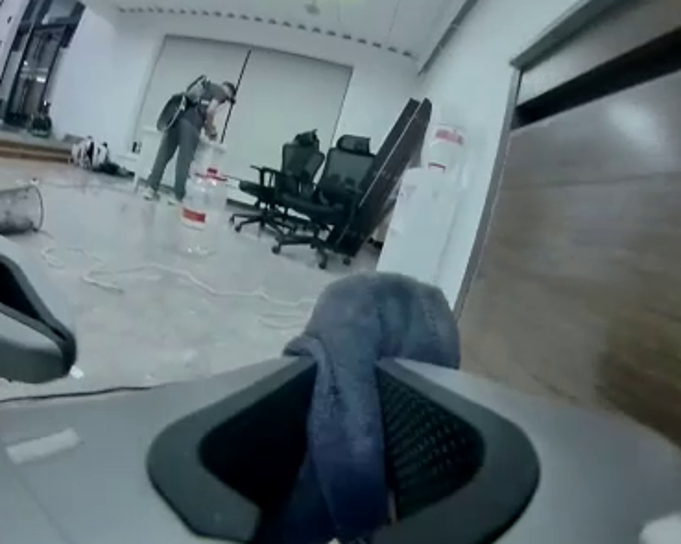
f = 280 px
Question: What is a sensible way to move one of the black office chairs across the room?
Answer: Roll it gently on its casters

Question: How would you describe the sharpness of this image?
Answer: Soft and slightly blurry

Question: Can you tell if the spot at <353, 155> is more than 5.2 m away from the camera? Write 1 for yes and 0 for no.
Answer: 0

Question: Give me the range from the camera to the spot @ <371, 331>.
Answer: Somewhere near 0.11 m.

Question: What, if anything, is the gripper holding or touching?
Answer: A soft, dark blue-grey fabric item is between the gripper's black jaws.

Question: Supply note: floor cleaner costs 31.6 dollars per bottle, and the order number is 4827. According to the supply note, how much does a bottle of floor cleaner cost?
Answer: A bottle of floor cleaner costs 31.6 dollars.

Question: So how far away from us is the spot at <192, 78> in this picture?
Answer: The depth is 3.15 m.

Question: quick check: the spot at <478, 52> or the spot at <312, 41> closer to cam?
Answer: Should be the spot at <478, 52>.

